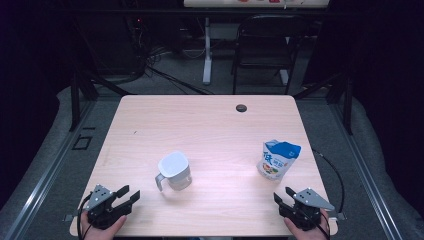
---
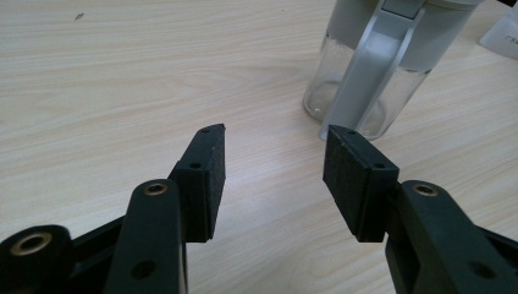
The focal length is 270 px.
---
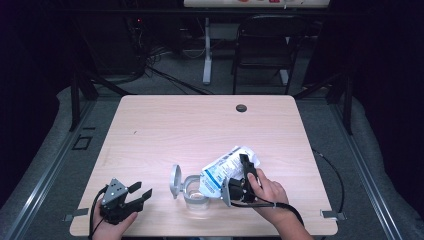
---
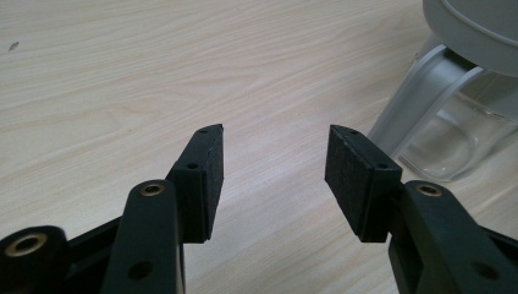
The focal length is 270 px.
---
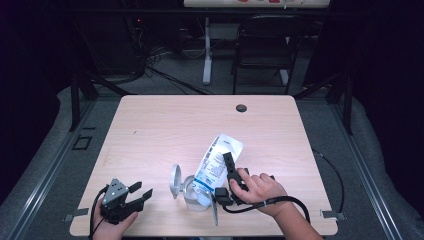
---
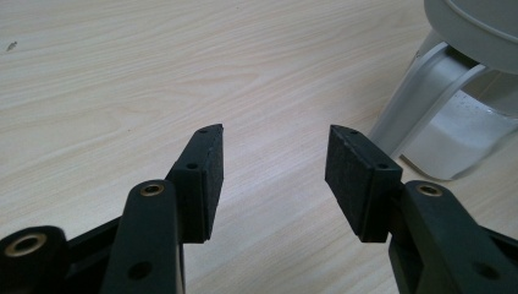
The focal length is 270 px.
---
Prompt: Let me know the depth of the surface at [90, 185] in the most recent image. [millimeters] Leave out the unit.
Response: 169

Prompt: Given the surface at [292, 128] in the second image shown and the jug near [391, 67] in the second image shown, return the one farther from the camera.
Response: surface at [292, 128] in the second image shown

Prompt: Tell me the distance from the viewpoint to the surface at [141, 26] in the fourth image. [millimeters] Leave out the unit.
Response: 288

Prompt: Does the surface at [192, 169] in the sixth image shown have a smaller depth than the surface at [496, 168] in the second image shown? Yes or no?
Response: Yes.

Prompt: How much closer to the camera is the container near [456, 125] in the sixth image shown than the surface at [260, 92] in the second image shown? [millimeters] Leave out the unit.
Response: 75

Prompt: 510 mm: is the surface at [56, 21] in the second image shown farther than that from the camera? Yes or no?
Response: No.

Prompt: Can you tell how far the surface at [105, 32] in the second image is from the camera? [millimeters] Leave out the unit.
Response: 261

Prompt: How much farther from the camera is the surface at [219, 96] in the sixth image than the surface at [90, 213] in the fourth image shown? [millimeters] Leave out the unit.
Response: 68

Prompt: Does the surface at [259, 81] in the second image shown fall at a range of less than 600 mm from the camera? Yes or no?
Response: Yes.

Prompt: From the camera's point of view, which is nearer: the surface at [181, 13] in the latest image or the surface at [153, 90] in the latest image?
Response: surface at [153, 90] in the latest image

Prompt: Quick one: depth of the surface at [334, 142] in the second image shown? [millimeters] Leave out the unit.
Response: 103

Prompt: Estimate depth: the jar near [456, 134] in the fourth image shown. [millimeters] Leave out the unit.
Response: 222

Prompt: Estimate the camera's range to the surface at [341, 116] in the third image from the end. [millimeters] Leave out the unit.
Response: 225

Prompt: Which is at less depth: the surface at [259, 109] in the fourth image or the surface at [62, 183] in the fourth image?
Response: surface at [62, 183] in the fourth image

